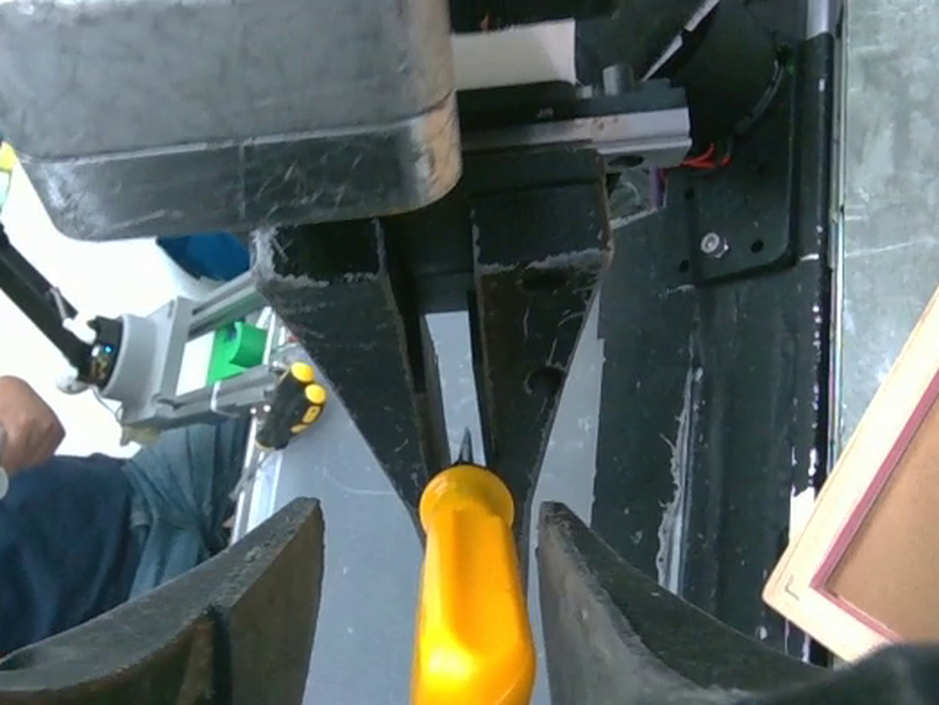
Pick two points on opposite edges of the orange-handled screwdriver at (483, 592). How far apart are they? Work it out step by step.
Real size ≈ 1.5 cm
Opposite edges: (421, 590), (524, 594)
Apparent size = √((524 − 421)² + (594 − 590)²) = 103 px
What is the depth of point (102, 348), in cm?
88.9
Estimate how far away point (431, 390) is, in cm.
16.3
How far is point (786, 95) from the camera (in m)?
0.369
